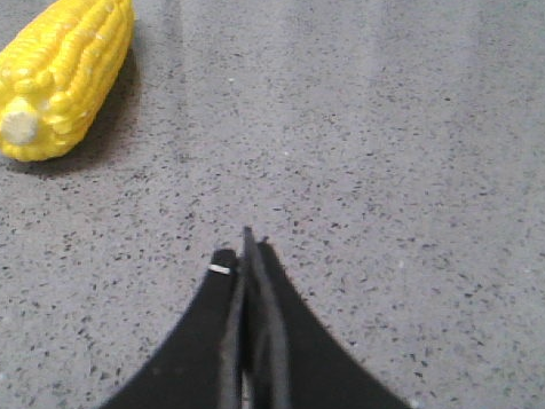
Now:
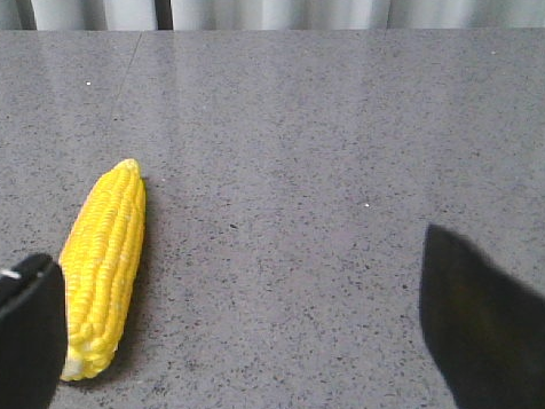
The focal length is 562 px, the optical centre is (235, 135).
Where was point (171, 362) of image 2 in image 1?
[157, 155]
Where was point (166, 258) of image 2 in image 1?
[156, 77]
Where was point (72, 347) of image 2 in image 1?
[25, 98]
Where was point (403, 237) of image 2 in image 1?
[443, 63]
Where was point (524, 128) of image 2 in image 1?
out of view
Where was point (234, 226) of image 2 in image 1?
[238, 55]
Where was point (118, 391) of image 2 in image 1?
[88, 178]
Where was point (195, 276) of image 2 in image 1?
[190, 90]
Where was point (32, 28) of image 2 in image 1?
out of view
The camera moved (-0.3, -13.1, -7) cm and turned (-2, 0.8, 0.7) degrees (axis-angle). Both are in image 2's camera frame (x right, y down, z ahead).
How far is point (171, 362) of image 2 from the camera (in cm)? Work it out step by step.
Same point in image 1: (157, 155)
Lens distortion: small
Corrected for the turn = (157, 155) rotated by (2, -0.8, -0.7) degrees = (149, 136)
Disparity in y = 136 - 362 = -226 px
Pixels from centre = 136 - 135 = 1 px
Depth = (focal length × move down - pixels from centre × move ahead) / disparity = (562 × (-13.1) - 1 × (-7)) / (-226) = (-7362.2 - (-7)) / (-226) = -7355.2 / (-226) = 32.5 cm
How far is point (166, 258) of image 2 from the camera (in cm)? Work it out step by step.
Same point in image 1: (156, 77)
Lens distortion: small
Corrected for the turn = (156, 77) rotated by (2, -0.8, -0.7) degrees = (147, 58)
Disparity in y = 58 - 258 = -200 px
Pixels from centre = 58 - 135 = -77 px
Depth = (focal length × move down - pixels from centre × move ahead) / disparity = (562 × (-13.1) - (-77) × (-7)) / (-200) = (-7362.2 - 539) / (-200) = -7901.2 / (-200) = 39.5 cm
